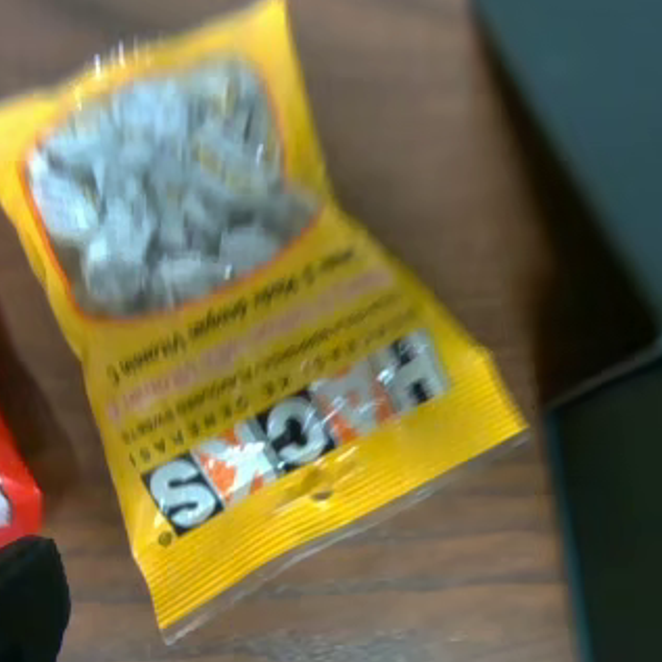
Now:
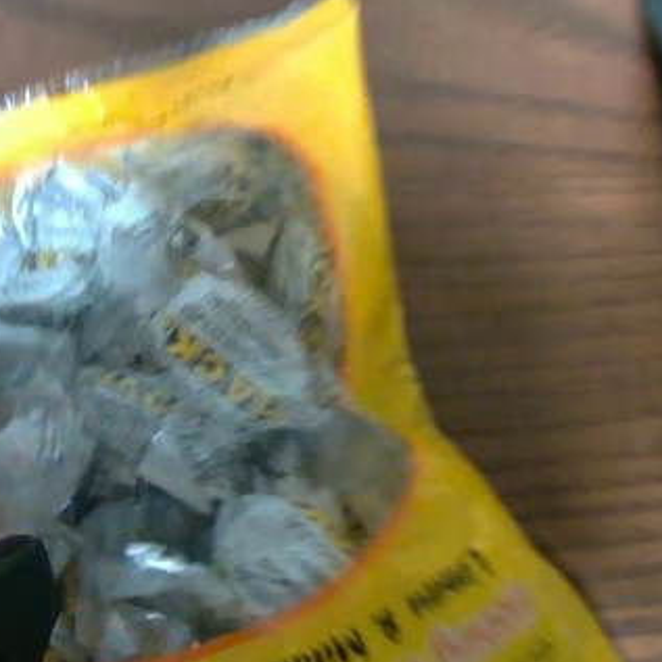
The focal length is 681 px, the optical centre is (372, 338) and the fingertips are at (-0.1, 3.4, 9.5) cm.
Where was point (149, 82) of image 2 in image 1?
[176, 50]
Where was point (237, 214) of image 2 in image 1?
[227, 105]
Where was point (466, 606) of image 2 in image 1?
[346, 270]
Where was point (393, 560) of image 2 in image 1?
[307, 249]
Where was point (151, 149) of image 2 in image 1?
[179, 77]
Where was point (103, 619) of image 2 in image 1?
[167, 285]
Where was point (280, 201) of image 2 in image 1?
[250, 97]
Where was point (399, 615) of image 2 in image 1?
[313, 271]
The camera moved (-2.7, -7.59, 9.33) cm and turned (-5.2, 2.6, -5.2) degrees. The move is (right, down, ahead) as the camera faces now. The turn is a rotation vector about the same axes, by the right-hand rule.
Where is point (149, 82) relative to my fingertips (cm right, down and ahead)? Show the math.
In image 1: (176, 50)
Lens distortion: small
Corrected for the turn = (176, 50) rotated by (5.2, -2.6, 5.2) degrees = (164, -50)
Shift in y = -50 − 82 = -132 px
Pixels from centre = -50 − 338 = -388 px
Depth = (focal length × move down − pixels from centre × move ahead) / shift = (681 × (-7.59) − (-388) × 9.33) / (-132) = (-5168.79 − (-3620.04)) / (-132) = -1548.75 / (-132) = 11.7 cm
Right of the camera = (x − centre x) × depth / focal length = (149 − 372) × 11.7 / 681 = -3.8 cm
Down from the camera = (y − centre y) × depth / focal length = (82 − 338) × 11.7 / 681 = -4.4 cm
Offset = (right, down, depth) − fingertips = (-3.8, -4.4, 11.7) − (-0.1, 3.4, 9.5) = (-3.7, -7.8, 2.2) cm
Would the fingertips close on that exact spot? no
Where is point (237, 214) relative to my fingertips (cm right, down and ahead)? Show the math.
In image 1: (227, 105)
Lens distortion: small
Corrected for the turn = (227, 105) rotated by (5.2, -2.6, 5.2) degrees = (214, 16)
Shift in y = 16 − 214 = -198 px
Pixels from centre = 16 − 338 = -322 px
Depth = (focal length × move down − pixels from centre × move ahead) / shift = (681 × (-7.59) − (-322) × 9.33) / (-198) = (-5168.79 − (-3004.26)) / (-198) = -2164.53 / (-198) = 10.9 cm
Right of the camera = (x − centre x) × depth / focal length = (237 − 372) × 10.9 / 681 = -2.2 cm
Down from the camera = (y − centre y) × depth / focal length = (214 − 338) × 10.9 / 681 = -2.0 cm
Offset = (right, down, depth) − fingertips = (-2.2, -2.0, 10.9) − (-0.1, 3.4, 9.5) = (-2.1, -5.4, 1.4) cm
Would the fingertips close on that exact spot? no
